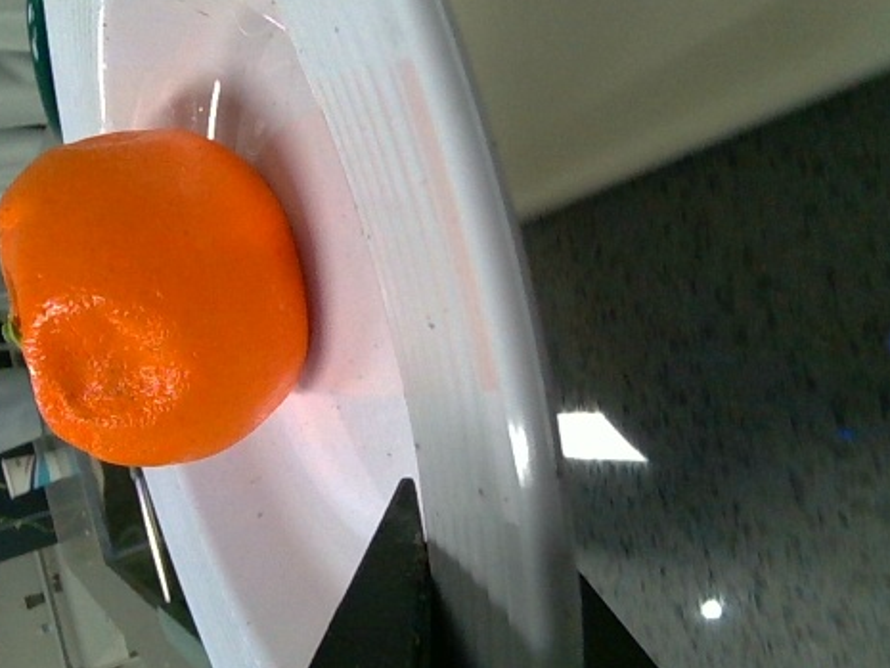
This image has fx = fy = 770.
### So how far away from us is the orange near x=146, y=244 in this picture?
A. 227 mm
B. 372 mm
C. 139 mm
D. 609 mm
C. 139 mm

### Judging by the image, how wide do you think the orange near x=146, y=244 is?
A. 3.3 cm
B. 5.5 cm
B. 5.5 cm

